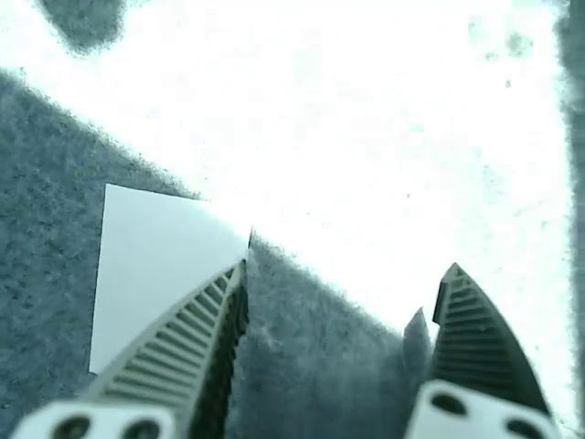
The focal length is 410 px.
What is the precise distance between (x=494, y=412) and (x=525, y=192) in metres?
0.12

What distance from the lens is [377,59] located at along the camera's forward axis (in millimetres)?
166

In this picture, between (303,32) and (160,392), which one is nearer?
(160,392)

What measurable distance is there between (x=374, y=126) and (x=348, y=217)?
39 millimetres

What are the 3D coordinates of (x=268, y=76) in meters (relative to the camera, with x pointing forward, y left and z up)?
(0.172, 0.009, 0.060)

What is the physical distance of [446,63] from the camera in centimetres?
16.4

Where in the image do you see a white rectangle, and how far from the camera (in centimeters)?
(160, 265), 18.7 centimeters

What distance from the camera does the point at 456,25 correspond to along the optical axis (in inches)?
6.38

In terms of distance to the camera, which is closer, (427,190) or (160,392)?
(160,392)

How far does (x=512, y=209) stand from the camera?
16.8 cm

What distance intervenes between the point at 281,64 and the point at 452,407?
0.14m

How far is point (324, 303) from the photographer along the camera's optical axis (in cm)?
18.1

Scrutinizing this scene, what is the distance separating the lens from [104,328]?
0.634ft

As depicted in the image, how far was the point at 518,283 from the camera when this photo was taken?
0.17m

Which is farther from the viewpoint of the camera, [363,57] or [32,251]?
[32,251]

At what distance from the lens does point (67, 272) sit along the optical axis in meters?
0.19

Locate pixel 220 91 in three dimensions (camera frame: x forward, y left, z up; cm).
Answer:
(17.5, 2.9, 5.5)

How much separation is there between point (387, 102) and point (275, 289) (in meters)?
0.09
